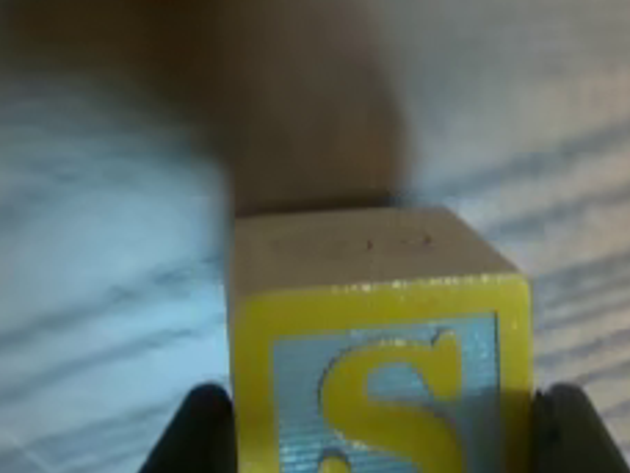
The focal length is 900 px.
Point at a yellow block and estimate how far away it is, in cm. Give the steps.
Position in the image: (377, 300)
Edges: (237, 399), (529, 379)
Span in the image = sqrt((529 - 237)^2 + (399 - 379)^2) = 293 px
Actual span ≈ 2.9 cm
Distance = focal length * actual span / span in the image = 900 * 2.9 / 293 = 8.9 cm
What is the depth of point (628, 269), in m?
0.142
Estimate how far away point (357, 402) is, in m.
0.088
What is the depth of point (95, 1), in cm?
11.0
